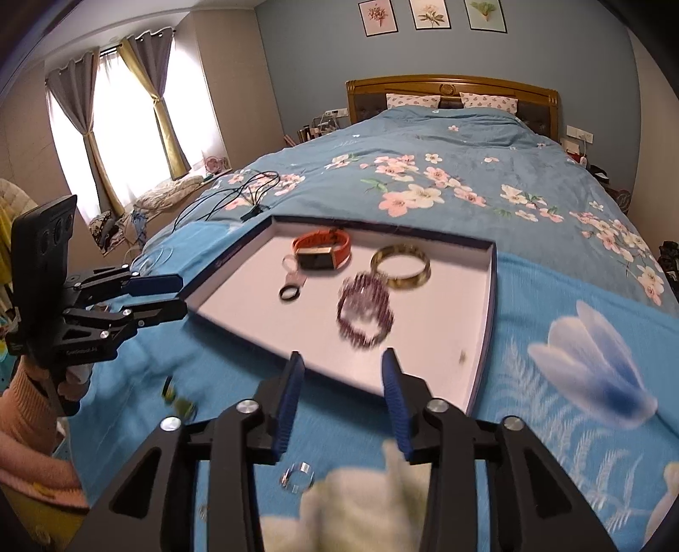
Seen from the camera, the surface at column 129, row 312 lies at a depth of 0.139 m.
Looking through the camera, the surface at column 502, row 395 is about 0.149 m away.
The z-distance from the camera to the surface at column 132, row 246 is 1.544 m.
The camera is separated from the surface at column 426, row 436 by 0.068 m.
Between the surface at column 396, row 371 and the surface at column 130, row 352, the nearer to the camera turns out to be the surface at column 396, row 371.
